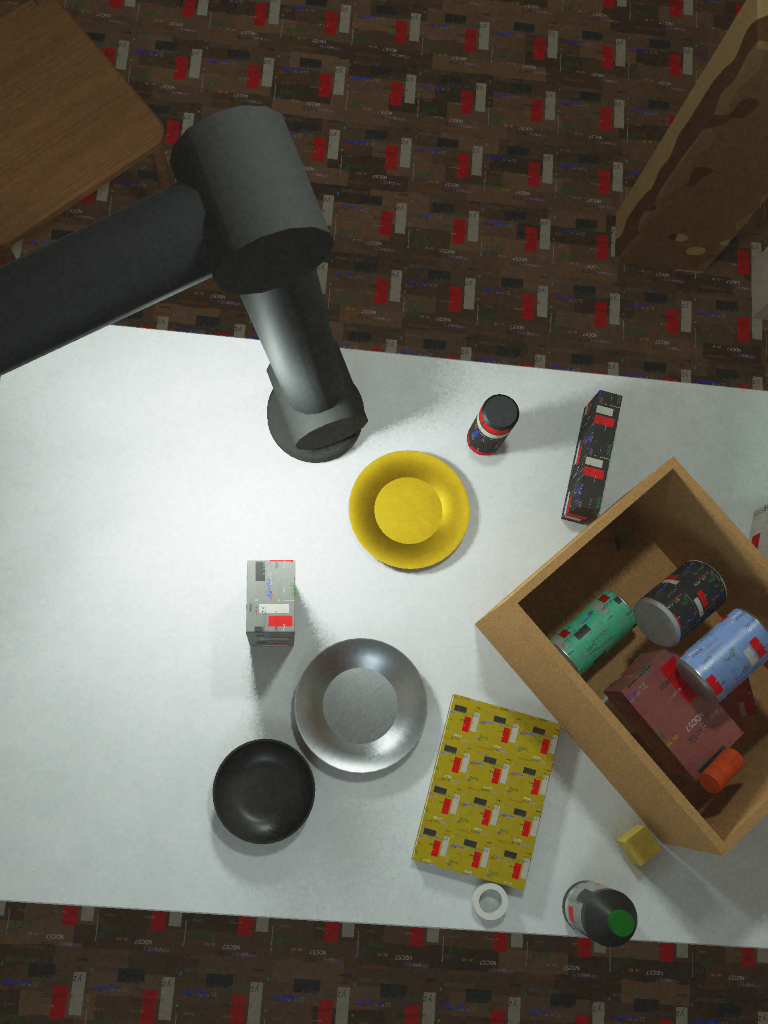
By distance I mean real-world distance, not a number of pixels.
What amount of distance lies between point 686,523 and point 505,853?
514 millimetres

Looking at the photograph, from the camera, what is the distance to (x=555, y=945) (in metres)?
2.352

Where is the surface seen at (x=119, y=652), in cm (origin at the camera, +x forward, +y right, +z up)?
(150.8, -36.8, -19.6)

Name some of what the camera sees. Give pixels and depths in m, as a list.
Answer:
- book [487, 792]: 1.492 m

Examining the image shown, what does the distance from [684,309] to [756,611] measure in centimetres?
141.6

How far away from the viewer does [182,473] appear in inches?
61.96

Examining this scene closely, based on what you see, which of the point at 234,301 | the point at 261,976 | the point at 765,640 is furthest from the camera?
the point at 234,301

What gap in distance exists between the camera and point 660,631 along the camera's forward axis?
4.632 ft

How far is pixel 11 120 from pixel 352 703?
1.427 m

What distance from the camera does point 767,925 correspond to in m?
1.505

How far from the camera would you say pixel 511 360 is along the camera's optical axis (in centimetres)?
265.0

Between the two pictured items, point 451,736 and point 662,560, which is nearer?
point 451,736

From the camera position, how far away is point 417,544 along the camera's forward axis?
1576mm

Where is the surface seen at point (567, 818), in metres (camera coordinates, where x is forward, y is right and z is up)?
(1.513, 0.256, -0.428)

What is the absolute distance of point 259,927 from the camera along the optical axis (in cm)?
230.5

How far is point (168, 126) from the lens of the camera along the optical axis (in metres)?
2.709

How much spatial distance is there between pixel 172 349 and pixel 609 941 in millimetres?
1017

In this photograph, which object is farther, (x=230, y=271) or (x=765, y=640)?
(x=765, y=640)
